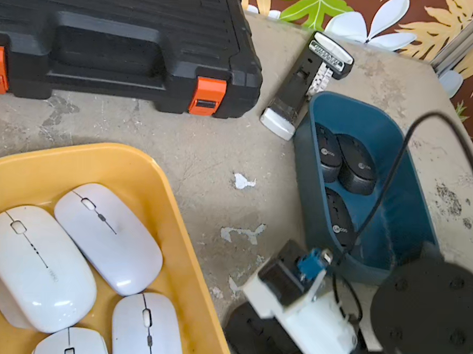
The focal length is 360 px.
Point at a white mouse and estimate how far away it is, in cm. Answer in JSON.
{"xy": [145, 324], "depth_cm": 30.8}
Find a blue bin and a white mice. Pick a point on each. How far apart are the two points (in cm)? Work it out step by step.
Blue bin: pixel (400, 230), depth ≈ 49.5 cm
White mice: pixel (98, 221), depth ≈ 33.1 cm
Difference in the image plane ≈ 34.7 cm
Depth difference = 49.5 - 33.1 = 16.4 cm
Total distance = sqrt(difference in the image plane^2 + depth difference^2) = sqrt(34.7^2 + 16.4^2) = 38.4 cm
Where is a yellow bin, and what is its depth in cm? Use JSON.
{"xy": [26, 178], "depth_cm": 31.1}
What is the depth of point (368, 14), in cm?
74.4
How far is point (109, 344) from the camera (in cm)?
31.4
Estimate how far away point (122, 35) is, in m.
0.396
